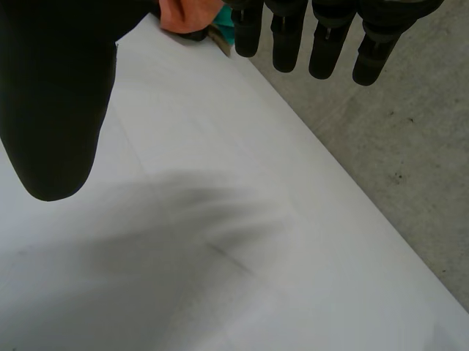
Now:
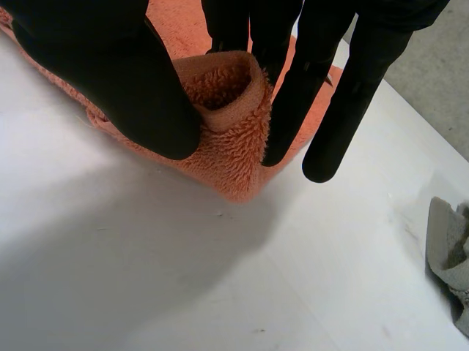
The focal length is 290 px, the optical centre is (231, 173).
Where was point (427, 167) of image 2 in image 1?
[427, 316]
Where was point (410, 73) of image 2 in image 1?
[404, 210]
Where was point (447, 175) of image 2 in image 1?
[447, 327]
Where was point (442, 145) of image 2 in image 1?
[437, 287]
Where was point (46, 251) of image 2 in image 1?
out of view
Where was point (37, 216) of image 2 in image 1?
out of view
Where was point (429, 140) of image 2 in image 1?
[425, 281]
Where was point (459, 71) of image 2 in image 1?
[448, 217]
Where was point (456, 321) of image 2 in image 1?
out of view
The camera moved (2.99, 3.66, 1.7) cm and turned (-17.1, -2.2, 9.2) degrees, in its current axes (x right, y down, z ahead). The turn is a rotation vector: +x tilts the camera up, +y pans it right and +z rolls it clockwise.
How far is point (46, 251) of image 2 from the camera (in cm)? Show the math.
In image 1: out of view, so can't triangulate
Depth ≈ 11.5 cm
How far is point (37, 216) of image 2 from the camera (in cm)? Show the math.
In image 1: out of view, so can't triangulate
Depth ≈ 12.0 cm
